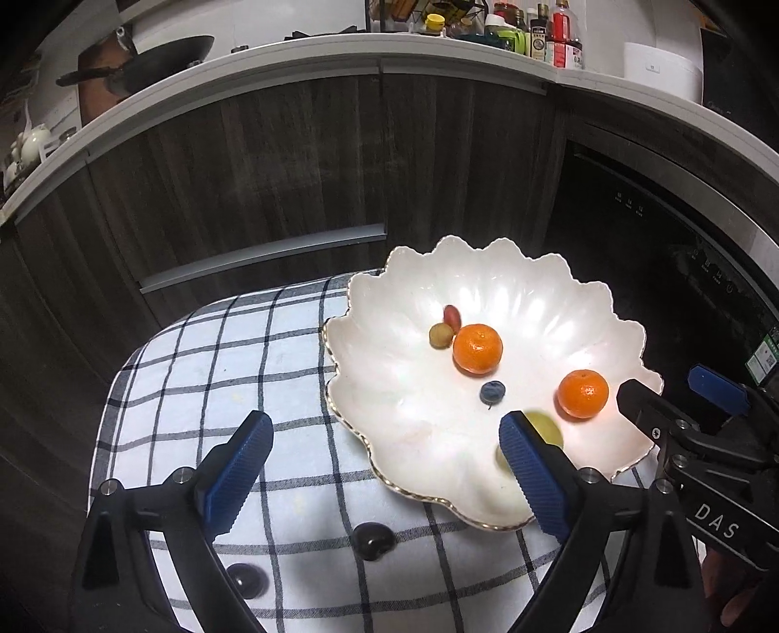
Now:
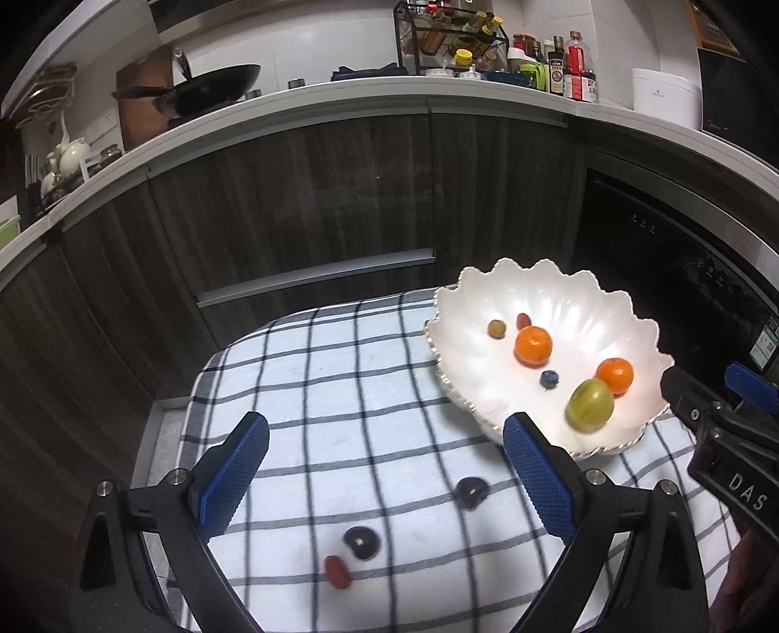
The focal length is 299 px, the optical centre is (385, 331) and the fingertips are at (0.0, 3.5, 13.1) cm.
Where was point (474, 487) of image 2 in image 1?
[374, 536]
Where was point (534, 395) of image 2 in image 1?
[472, 414]
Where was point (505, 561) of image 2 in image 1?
[413, 621]
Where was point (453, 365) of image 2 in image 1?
[364, 373]
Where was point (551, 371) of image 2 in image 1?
[496, 382]
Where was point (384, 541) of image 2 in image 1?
[272, 581]
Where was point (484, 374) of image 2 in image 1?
[409, 384]
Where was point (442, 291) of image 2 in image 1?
[359, 278]
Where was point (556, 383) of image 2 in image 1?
[501, 398]
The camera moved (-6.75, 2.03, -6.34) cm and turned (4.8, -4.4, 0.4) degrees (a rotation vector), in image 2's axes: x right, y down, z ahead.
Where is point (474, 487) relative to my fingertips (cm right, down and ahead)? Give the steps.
Match in image 1: (374, 536)
Lens distortion: too large to triangulate
Estimated depth ≈ 21.1 cm
Right of the camera ≈ 7.2 cm
Down from the camera ≈ 12.6 cm
From the fingertips = (right, down, depth) - fingertips = (7.2, 12.6, 21.1) - (0.0, 3.5, 13.1) = (7.2, 9.1, 8.0) cm
If I closed now, would that point be between the fingertips? no
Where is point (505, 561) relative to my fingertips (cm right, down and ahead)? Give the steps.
Match in image 1: (413, 621)
Lens distortion: too large to triangulate
Estimated depth ≈ 17.2 cm
Right of the camera ≈ 9.5 cm
Down from the camera ≈ 18.3 cm
From the fingertips = (right, down, depth) - fingertips = (9.5, 18.3, 17.2) - (0.0, 3.5, 13.1) = (9.5, 14.8, 4.1) cm
If I closed now, would that point be between the fingertips? no
